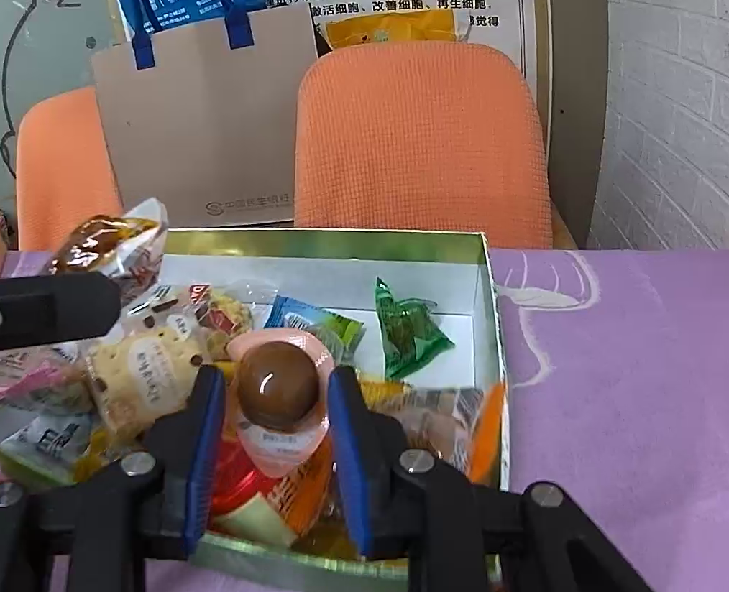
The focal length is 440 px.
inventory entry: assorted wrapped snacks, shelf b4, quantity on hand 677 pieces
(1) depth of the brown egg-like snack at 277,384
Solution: Around 115 mm.
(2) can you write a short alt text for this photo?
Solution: a gripper holds a round brown treat in a pink wrapper over a box of assorted packaged snacks.
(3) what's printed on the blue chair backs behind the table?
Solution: the chair backs are actually orange, not blue, and they look plain with no print on them.
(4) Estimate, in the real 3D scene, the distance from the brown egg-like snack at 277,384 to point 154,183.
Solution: Around 746 mm.
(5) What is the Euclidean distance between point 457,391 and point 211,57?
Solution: Around 668 mm.
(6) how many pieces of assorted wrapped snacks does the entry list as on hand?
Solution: the entry lists 677 pieces on hand.
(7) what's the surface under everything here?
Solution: a purple tabletop with white line drawings
